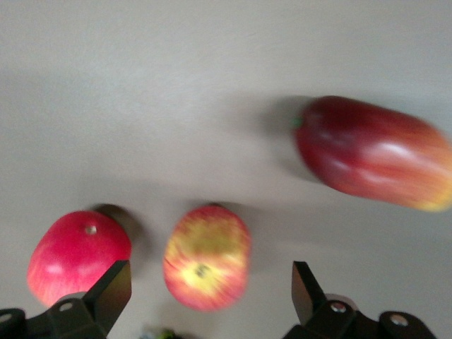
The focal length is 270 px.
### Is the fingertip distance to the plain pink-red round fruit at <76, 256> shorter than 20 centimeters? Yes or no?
yes

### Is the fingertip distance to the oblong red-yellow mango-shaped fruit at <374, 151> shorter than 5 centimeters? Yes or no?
no

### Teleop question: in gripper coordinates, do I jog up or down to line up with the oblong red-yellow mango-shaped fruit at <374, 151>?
up

